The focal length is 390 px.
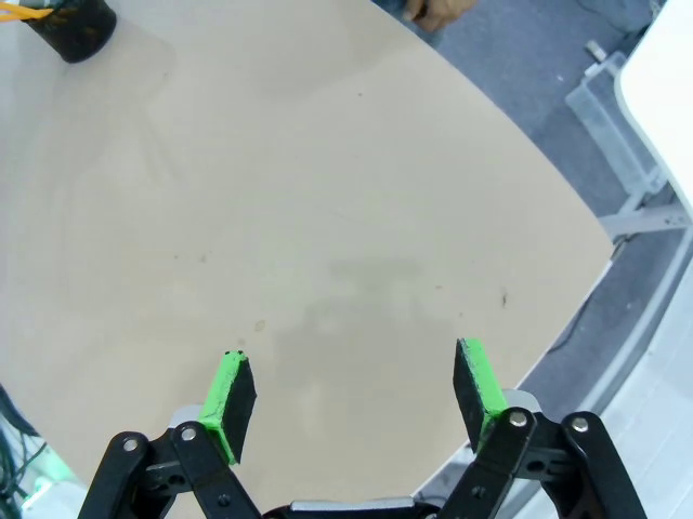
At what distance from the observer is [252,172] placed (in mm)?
337

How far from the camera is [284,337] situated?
0.337 m

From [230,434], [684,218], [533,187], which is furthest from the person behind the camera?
[684,218]

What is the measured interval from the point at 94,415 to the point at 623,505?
1.386 feet

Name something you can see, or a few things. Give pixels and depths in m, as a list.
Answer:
- pen holder [72,26]: 0.268 m

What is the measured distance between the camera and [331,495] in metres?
0.338

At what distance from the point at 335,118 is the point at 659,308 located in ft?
5.618

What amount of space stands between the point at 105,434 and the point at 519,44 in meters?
1.689

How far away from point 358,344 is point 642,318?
1.591 metres

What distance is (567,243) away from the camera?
0.358 metres

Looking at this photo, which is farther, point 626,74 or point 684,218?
point 684,218

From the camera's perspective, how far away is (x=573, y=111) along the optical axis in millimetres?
1290

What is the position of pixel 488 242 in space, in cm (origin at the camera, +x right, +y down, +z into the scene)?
(13.2, -2.3, 35.1)

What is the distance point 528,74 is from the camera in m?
1.272

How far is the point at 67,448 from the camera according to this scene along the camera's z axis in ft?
1.038

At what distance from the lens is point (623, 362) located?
4.176 ft

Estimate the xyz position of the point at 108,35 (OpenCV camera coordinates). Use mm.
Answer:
(-264, -258, 322)

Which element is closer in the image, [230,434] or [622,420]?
[230,434]
